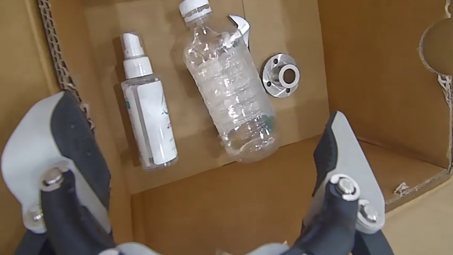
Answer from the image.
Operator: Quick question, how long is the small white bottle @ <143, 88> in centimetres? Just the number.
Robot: 13.5
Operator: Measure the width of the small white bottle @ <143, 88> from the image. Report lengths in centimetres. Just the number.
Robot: 3.9
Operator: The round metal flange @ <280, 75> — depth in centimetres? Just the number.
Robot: 29.9
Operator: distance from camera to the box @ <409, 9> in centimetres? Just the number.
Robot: 22.4
